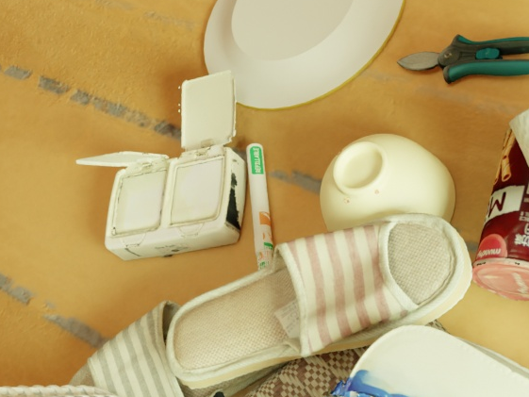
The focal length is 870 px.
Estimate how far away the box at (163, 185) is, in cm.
83.7
